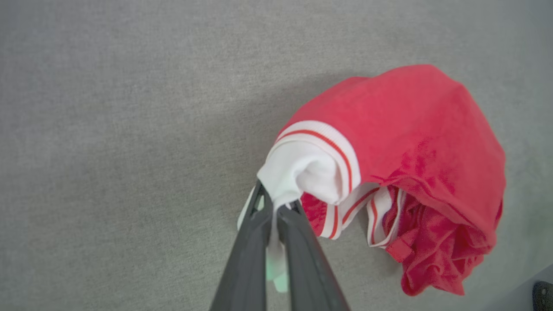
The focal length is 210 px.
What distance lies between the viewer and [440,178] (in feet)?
0.506

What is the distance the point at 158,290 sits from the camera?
17.0 centimetres

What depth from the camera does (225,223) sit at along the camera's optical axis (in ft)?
0.612

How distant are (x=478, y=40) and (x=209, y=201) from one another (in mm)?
445

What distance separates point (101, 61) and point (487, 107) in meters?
0.465

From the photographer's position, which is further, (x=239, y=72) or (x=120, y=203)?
(x=239, y=72)

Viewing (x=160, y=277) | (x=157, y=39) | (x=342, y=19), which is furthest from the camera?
(x=342, y=19)

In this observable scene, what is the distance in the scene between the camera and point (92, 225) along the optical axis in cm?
16.7

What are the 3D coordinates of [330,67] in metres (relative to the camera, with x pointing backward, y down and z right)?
(-0.236, -0.092, 0.061)

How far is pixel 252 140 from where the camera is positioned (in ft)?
0.664

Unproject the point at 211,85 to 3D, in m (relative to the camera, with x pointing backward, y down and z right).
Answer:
(-0.205, -0.062, -0.061)

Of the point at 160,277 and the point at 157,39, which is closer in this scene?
the point at 160,277

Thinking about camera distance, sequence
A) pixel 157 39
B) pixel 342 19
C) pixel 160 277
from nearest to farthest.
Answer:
pixel 160 277
pixel 157 39
pixel 342 19

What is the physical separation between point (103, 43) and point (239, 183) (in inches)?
7.36

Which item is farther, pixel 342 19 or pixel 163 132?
pixel 342 19

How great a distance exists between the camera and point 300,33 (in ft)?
0.785

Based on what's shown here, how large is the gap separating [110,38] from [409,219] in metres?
0.336

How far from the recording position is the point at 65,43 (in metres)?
0.190

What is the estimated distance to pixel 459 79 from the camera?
27.7cm

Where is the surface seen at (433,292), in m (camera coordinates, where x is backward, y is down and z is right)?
(-0.233, 0.164, 0.180)

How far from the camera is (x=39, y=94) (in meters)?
0.178

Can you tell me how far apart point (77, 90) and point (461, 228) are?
1.184ft

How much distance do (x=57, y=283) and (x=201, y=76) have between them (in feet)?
0.689
